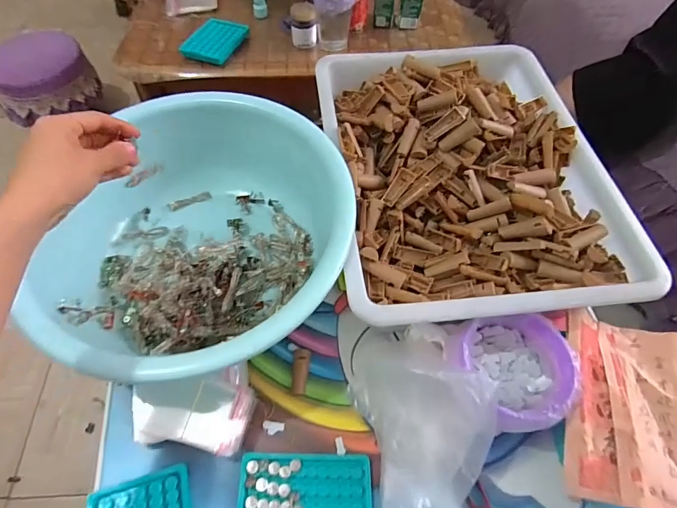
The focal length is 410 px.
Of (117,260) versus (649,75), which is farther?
(649,75)

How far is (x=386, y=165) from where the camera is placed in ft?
1.779

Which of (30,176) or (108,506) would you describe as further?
(108,506)

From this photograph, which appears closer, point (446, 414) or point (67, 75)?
point (446, 414)

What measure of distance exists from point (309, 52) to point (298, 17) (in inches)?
2.78

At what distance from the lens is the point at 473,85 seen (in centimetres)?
53.6

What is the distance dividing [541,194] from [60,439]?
1.087 meters

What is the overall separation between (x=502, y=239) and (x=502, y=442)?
218mm

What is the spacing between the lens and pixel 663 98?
80.8 centimetres

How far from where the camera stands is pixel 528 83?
0.601 m

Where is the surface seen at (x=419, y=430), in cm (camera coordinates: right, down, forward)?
(7.7, 16.9, 40.6)

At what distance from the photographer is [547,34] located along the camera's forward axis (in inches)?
49.41

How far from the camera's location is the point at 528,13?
1273 millimetres

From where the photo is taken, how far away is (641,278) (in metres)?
0.433

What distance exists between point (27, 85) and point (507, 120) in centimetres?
133.4

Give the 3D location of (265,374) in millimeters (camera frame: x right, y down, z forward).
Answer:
(-84, 138, 478)

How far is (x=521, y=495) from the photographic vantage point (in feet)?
1.415

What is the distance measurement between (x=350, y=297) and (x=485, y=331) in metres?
0.168

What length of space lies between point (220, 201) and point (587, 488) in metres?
0.530

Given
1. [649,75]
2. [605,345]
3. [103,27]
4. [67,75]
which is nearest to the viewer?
[605,345]

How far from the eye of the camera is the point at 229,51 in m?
0.803

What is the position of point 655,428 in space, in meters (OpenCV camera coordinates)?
(0.304, 0.168, 0.417)

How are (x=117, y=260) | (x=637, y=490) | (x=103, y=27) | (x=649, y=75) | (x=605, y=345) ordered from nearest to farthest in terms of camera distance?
1. (x=637, y=490)
2. (x=605, y=345)
3. (x=117, y=260)
4. (x=649, y=75)
5. (x=103, y=27)
